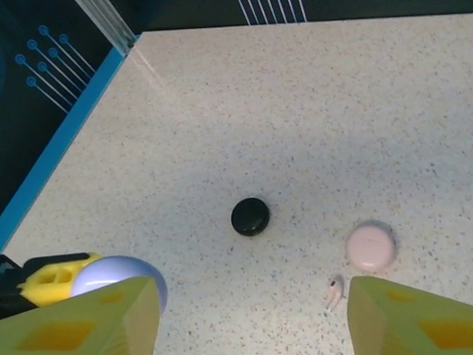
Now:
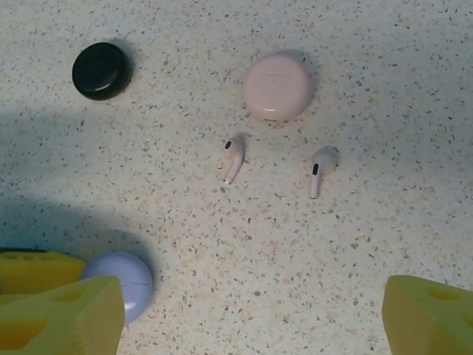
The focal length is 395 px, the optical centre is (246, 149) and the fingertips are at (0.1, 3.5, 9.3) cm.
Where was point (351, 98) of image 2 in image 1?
[424, 263]
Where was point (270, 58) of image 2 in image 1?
[367, 227]
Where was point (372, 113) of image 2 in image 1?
[438, 277]
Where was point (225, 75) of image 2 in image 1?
[334, 232]
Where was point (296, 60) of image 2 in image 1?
[385, 231]
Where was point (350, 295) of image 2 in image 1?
out of view
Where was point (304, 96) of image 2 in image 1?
[390, 257]
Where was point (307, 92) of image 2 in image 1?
[392, 254]
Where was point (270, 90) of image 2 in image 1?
[366, 250]
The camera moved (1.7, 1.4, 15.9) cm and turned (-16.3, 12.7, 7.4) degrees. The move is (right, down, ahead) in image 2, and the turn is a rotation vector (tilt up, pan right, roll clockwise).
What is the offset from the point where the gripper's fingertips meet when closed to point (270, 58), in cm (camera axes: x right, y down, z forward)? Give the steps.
Match in image 1: (367, 227)
Lens distortion: small
Without the rotation = (367, 227) rotated by (16.3, -12.7, -7.4) degrees = (276, 103)
Disparity in y = 103 - 58 = 45 px
Pixels from centre = 103 - 149 = -46 px
Depth = (focal length · move down - pixels from centre · move ahead) / disparity = (395 · 1.4 - (-46) · 15.9) / 45 = (553 - (-731.4)) / 45 = 1284.4 / 45 = 28.5 cm
Right of the camera = (x - centre x) · depth / focal length = (270 - 246) · 28.5 / 395 = 1.7 cm
Down from the camera = (y - centre y) · depth / focal length = (58 - 149) · 28.5 / 395 = -6.6 cm
From the fingertips = (right, down, depth) - fingertips = (1.7, -6.6, 28.5) - (0.1, 3.5, 9.3) = (1.6, -10.1, 19.2) cm
Is that point where the fingertips would close? no
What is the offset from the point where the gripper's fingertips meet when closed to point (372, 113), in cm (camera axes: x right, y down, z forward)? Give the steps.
Match in image 1: (438, 277)
Lens distortion: small, but the parallax is too slight for a reliable depth
Estimated depth ≈ 27.5 cm
Right of the camera = (x - centre x) · depth / focal length = (372 - 246) · 27.5 / 395 = 8.8 cm
Down from the camera = (y - centre y) · depth / focal length = (113 - 149) · 27.5 / 395 = -2.5 cm
From the fingertips = (right, down, depth) - fingertips = (8.8, -2.5, 27.5) - (0.1, 3.5, 9.3) = (8.7, -6.0, 18.2) cm
Is that point where the fingertips would close? no
